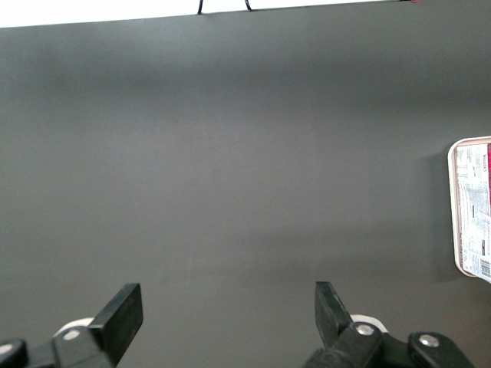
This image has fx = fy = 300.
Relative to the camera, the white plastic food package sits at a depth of 51 centimetres.
